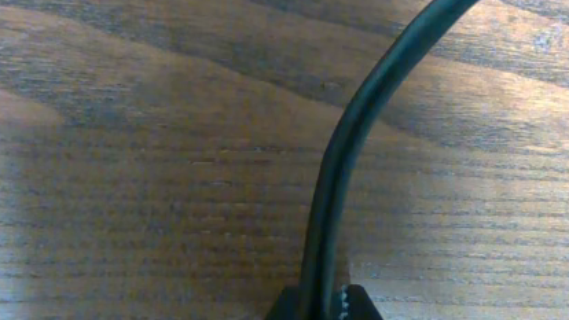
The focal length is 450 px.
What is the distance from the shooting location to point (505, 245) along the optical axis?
4.13 inches

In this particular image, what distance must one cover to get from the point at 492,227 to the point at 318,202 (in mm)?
44

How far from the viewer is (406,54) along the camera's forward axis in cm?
9.8

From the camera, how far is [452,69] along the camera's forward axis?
3.97 inches

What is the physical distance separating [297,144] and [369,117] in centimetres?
1.7

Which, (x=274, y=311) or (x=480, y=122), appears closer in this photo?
(x=274, y=311)

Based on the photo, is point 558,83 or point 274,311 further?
point 558,83

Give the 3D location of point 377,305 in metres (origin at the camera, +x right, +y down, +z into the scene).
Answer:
(0.022, 0.034, 0.102)

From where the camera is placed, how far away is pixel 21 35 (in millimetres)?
90

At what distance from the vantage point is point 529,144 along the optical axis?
104mm

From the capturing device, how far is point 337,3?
0.10m

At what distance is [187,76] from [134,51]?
0.01 meters

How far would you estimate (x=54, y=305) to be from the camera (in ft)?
0.31

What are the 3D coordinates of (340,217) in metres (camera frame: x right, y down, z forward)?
(0.013, 0.013, 0.099)

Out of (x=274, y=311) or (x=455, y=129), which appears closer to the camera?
(x=274, y=311)

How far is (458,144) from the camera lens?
10.2 centimetres

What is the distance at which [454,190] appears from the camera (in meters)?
0.10

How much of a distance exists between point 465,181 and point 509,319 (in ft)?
0.12

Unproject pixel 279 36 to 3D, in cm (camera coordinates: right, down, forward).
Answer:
(-0.1, -2.7, 9.6)

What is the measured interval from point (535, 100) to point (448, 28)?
0.094 ft
